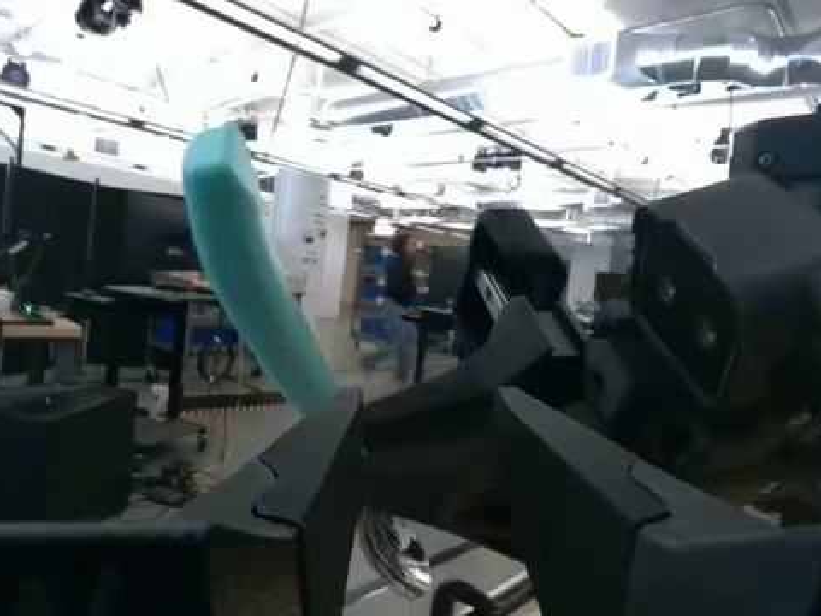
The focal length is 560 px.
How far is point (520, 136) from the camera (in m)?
4.883
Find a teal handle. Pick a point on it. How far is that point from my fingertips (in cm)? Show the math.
Where the fingertips would meet: pixel (430, 410), depth: about 11.0 cm
Teal handle: pixel (235, 254), depth: about 9.5 cm
Forward = object depth - fingertip depth = 9.5 - 11.0 = -1.5 cm
Right of the fingertips: about -3.5 cm
Down from the fingertips: about -2.9 cm
Total distance = sqrt(forward^2 + right^2 + down^2) = sqrt((-1.5)^2 + (-3.5)^2 + (-2.9)^2) = 4.8 cm
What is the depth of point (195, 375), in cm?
388.3
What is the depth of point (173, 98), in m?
4.649
